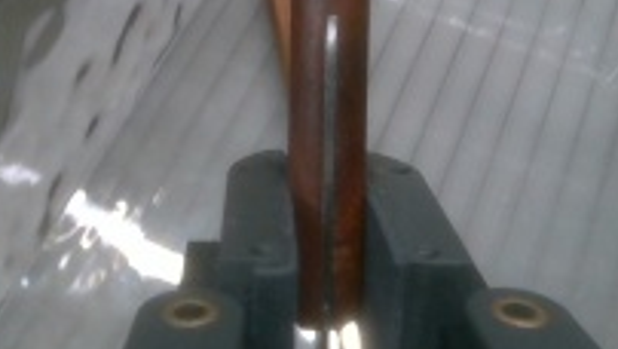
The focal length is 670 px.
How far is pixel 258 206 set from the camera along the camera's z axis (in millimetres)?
86

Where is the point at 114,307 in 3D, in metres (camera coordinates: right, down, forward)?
(-0.050, 0.034, 0.169)

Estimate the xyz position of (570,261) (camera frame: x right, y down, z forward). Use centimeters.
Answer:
(7.0, 2.3, 18.4)

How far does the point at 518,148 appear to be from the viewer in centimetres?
19.7

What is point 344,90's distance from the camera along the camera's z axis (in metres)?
0.085

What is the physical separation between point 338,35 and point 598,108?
145mm

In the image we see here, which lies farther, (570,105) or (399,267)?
(570,105)

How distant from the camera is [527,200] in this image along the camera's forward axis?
0.191m

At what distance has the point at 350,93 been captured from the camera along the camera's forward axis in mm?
86

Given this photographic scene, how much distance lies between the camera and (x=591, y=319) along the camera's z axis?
7.00 inches

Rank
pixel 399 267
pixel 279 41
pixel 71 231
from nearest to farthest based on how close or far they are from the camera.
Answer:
pixel 399 267
pixel 71 231
pixel 279 41

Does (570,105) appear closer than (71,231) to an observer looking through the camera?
No

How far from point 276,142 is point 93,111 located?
0.055 metres

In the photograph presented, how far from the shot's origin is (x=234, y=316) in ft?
0.216

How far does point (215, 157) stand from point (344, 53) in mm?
108

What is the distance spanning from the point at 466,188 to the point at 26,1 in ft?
0.442

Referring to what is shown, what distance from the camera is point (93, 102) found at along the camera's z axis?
0.630 feet

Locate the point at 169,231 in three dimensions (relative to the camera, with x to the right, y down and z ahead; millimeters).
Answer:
(-38, 15, 178)

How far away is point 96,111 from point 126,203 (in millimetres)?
31

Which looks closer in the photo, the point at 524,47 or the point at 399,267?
the point at 399,267

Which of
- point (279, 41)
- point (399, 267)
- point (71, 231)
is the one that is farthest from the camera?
point (279, 41)

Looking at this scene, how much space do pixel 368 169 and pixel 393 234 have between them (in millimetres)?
20

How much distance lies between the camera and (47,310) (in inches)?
6.58
